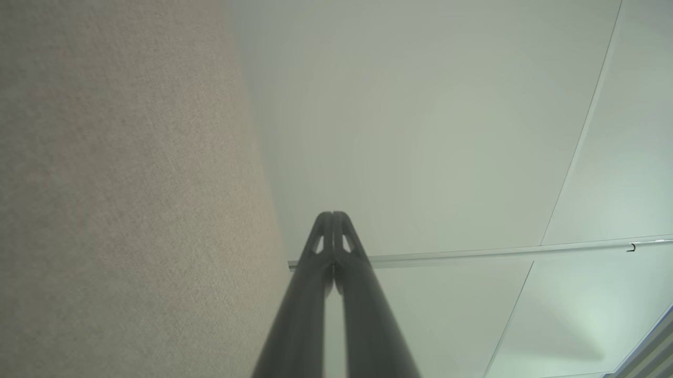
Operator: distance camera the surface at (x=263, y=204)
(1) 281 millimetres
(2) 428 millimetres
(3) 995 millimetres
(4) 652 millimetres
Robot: (2)
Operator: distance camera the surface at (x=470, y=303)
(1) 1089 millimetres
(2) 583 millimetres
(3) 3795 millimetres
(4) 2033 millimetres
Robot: (1)
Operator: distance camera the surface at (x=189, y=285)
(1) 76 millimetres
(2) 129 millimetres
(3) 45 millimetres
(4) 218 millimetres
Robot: (4)
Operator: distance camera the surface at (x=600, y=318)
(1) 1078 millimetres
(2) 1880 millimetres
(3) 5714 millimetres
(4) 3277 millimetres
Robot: (1)
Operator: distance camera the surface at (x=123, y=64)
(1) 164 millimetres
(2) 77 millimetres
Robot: (1)
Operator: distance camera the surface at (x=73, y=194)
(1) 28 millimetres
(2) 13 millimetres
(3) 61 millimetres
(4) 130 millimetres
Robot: (4)
